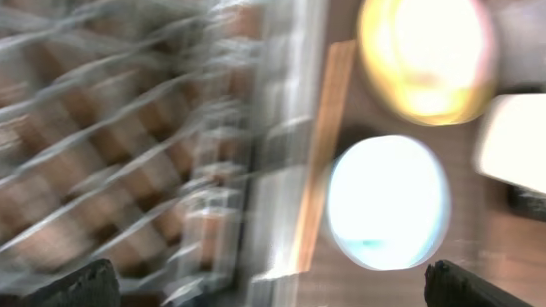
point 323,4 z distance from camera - 13.9in
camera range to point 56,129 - 9.1in
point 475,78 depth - 16.2in
